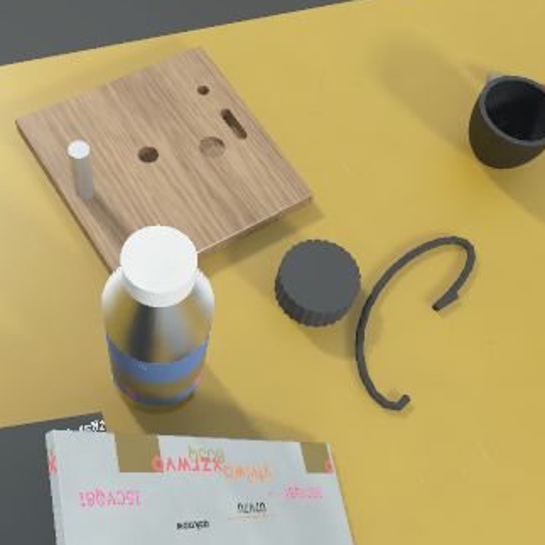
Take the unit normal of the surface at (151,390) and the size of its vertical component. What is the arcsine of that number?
0°

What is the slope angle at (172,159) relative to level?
0°

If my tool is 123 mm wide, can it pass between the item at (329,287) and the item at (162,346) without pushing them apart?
no

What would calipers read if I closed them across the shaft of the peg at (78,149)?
11 mm

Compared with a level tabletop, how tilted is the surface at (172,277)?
1°

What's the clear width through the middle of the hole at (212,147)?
16 mm

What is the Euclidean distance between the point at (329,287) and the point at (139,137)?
151 mm

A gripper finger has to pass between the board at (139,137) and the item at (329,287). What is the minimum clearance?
27 mm

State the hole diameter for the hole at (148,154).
12 mm

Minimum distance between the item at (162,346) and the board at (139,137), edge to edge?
23 mm

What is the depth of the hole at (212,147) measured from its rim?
4 mm

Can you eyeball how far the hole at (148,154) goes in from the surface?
7 mm

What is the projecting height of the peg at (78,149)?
39 mm

